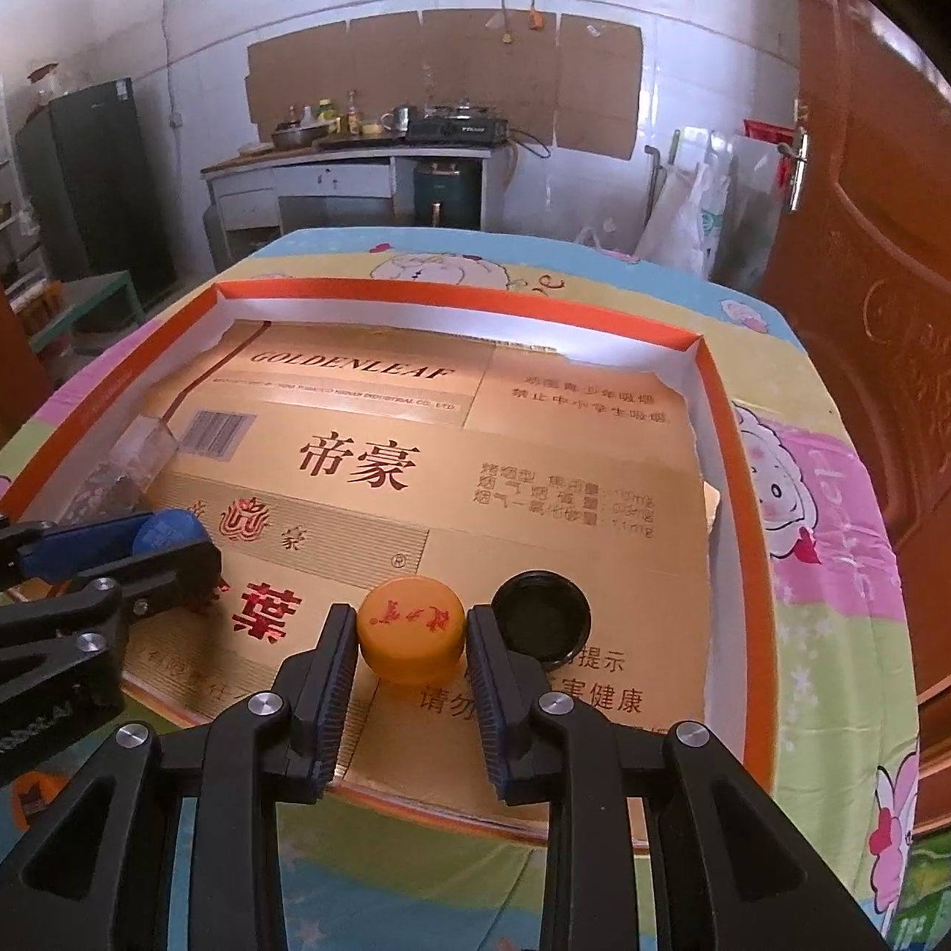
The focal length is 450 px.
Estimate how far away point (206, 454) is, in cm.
18.6
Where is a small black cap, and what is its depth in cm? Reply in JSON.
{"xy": [543, 612], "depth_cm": 12.6}
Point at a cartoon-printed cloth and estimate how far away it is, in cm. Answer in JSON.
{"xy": [364, 879], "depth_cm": 8.9}
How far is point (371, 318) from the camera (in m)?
0.247
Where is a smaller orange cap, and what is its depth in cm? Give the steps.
Location: (413, 619)
Edges: (357, 630), (464, 630)
Size in pixels = 464 - 357 = 107 px
Physical size: about 2.7 cm
Distance from the camera = focal length * physical size / size in pixels = 450 * 2.7 / 107 = 11.4 cm
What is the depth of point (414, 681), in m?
0.112
